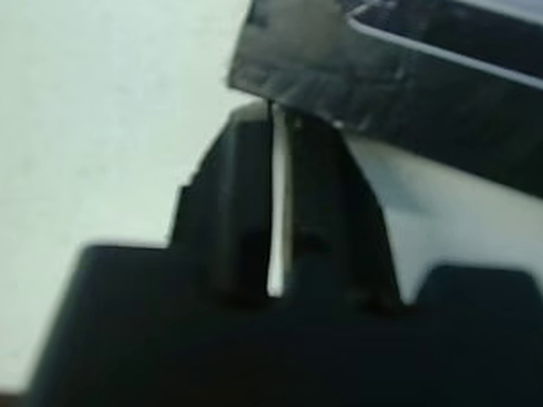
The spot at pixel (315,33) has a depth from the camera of 99 mm.
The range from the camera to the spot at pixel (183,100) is 130 mm.
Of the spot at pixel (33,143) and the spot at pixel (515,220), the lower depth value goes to the spot at pixel (515,220).
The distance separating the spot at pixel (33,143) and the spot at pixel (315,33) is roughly 87 mm.
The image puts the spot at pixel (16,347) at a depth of 159 mm.
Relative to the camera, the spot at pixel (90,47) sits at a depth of 134 mm.
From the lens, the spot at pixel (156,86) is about 131 mm away.
